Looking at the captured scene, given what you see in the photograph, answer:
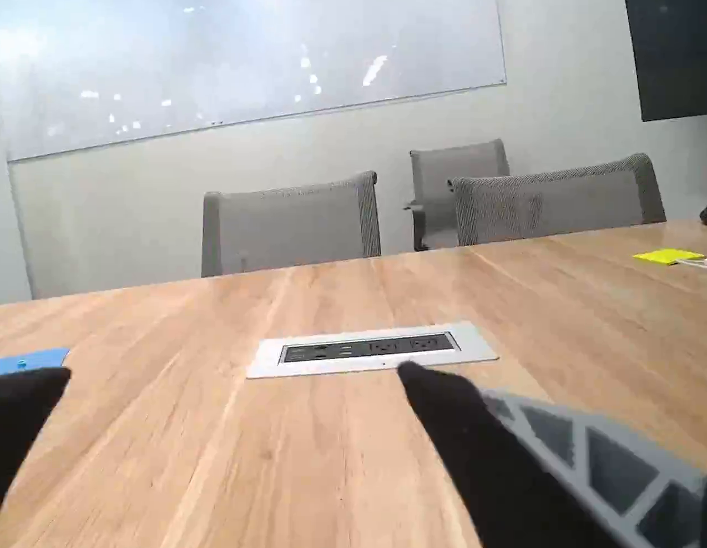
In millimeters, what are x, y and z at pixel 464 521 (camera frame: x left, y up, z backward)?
(-64, -138, -313)

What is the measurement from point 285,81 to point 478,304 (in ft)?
7.79

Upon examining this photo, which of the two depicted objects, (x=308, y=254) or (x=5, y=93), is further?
(x=5, y=93)

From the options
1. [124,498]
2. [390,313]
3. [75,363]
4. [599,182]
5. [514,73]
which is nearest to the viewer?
[124,498]

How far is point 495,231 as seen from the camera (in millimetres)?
1210

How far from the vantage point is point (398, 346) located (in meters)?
0.61

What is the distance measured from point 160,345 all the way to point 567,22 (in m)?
2.00

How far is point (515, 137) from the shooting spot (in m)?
2.82

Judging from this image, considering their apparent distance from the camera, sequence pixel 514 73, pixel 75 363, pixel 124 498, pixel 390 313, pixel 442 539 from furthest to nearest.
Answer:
pixel 514 73 → pixel 390 313 → pixel 75 363 → pixel 124 498 → pixel 442 539

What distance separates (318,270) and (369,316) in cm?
35.7

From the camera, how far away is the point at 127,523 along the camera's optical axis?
0.32 meters

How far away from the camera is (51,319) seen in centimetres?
87.6

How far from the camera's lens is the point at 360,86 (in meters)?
2.81

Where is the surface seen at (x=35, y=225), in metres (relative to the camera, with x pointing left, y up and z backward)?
(1.894, 0.284, -2.935)

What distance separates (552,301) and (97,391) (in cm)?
55.5

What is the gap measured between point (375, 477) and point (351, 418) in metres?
0.09

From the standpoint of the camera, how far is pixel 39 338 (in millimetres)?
767

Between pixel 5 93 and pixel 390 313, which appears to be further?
pixel 5 93

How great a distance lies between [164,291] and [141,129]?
2152 millimetres

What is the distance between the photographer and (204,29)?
8.971 ft

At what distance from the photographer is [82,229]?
115.98 inches

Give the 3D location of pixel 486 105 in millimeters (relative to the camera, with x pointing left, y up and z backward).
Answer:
(-701, 860, -2836)
